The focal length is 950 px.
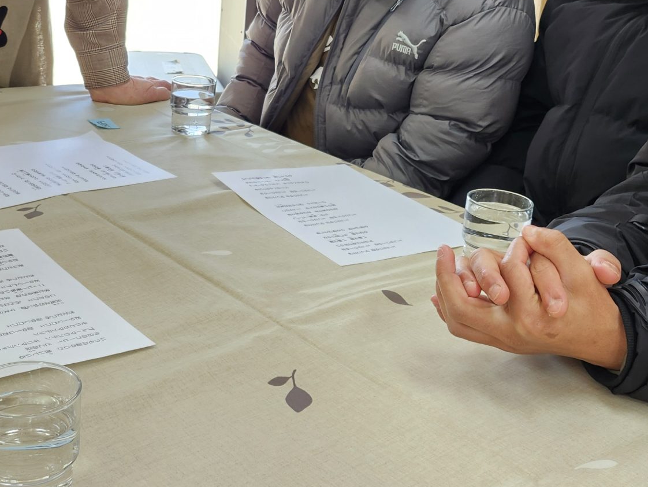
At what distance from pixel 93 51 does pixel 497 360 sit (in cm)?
103

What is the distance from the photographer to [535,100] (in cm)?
171

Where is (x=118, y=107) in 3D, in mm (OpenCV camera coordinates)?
(-347, -229, 1568)

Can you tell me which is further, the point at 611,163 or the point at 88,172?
the point at 611,163

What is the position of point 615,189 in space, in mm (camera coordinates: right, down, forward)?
(346, -67, 1147)

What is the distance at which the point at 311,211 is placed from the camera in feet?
3.81

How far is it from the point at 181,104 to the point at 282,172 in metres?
0.26

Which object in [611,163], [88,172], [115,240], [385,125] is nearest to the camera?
[115,240]

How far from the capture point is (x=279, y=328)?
0.86 m

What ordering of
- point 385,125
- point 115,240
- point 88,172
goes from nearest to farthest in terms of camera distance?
point 115,240 → point 88,172 → point 385,125

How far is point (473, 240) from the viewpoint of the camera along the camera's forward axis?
102 cm

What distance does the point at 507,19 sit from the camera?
1.62 m

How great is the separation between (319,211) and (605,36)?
627mm

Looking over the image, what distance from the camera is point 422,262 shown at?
1.04 metres

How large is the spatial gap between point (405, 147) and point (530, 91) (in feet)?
0.86

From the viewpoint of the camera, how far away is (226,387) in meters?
0.76

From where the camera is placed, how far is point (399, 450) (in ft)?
2.31

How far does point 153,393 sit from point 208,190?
50 centimetres

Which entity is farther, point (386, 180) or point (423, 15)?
point (423, 15)

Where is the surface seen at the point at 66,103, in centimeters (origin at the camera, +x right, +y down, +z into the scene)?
(-43, -24, 156)

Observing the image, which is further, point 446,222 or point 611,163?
point 611,163

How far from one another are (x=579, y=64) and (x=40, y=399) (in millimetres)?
1133

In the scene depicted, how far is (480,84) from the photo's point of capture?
1.62 metres
